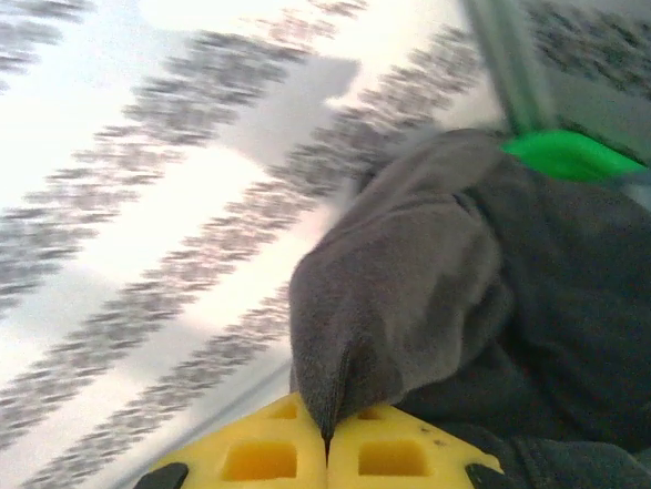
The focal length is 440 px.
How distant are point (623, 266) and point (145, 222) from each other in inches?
16.44

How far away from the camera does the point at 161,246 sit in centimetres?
46.1

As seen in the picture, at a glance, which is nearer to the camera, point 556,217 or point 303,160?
point 556,217

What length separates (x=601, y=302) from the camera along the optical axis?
0.302 m

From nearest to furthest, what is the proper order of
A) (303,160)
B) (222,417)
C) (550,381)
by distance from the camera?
(550,381)
(303,160)
(222,417)

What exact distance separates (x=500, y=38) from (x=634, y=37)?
0.139 m

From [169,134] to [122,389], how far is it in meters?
0.353

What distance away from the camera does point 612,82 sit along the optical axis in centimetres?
35.2

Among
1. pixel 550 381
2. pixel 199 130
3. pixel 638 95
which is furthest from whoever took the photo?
pixel 199 130

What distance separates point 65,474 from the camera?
2.036 feet

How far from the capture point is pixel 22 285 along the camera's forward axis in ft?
1.441

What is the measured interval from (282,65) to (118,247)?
0.245 metres

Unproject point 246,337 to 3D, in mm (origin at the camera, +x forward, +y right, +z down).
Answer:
(572, -104, 123)

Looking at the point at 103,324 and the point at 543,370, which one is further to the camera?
the point at 103,324

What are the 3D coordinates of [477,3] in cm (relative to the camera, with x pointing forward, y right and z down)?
(40.1, 14.0, -22.2)

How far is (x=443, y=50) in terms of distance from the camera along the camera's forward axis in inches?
16.91

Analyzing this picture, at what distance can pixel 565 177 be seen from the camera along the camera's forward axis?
44.5 centimetres

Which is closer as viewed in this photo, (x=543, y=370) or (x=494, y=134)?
(x=543, y=370)

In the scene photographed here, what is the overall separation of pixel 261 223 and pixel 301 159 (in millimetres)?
85

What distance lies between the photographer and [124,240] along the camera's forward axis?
0.444m

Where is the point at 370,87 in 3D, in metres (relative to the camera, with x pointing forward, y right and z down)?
(0.429, 0.045, -0.154)

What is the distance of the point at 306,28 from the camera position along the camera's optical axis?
1.253 feet

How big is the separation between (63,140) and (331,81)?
0.243 meters
